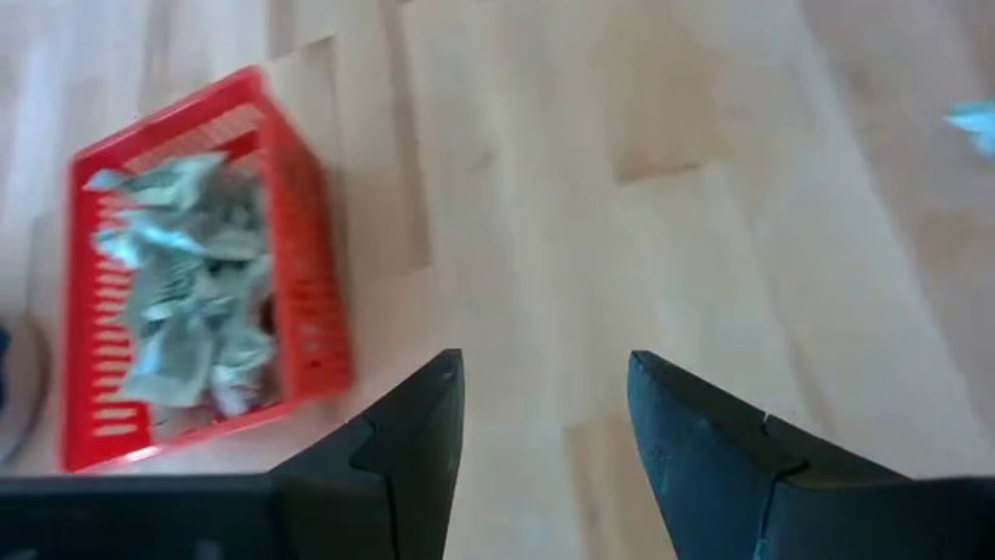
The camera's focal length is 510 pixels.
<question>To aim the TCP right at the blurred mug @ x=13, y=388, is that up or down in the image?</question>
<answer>down</answer>
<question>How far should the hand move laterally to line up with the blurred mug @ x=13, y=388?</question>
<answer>left 275 millimetres</answer>
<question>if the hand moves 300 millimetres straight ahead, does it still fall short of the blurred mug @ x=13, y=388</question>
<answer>nope</answer>
